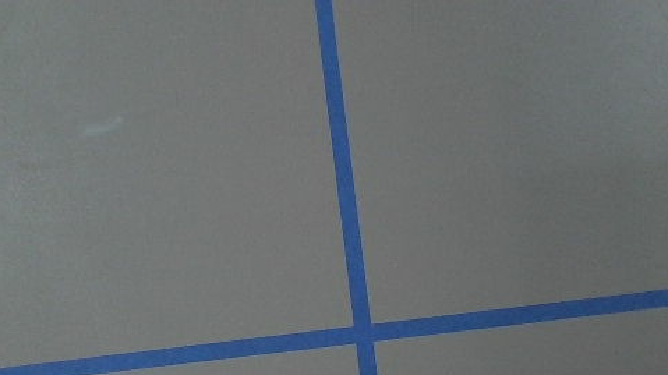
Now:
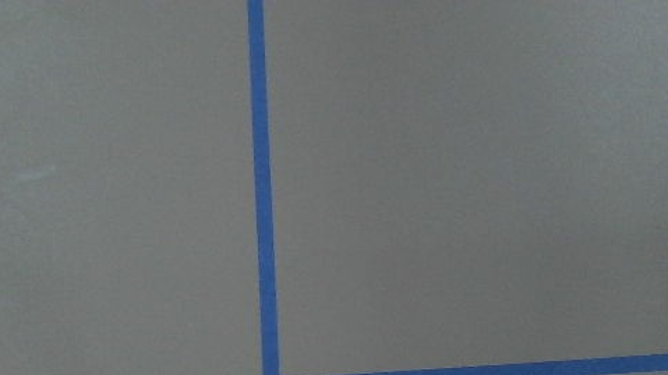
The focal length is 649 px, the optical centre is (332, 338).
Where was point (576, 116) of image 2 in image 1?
out of view
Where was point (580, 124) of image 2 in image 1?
out of view
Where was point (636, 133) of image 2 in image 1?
out of view
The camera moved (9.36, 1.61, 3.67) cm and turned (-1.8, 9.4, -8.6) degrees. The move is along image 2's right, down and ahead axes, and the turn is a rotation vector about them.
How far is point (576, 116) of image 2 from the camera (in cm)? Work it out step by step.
In image 1: out of view, so can't triangulate
Estimated depth ≈ 37.4 cm
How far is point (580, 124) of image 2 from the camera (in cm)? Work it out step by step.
In image 1: out of view, so can't triangulate
Estimated depth ≈ 37.4 cm
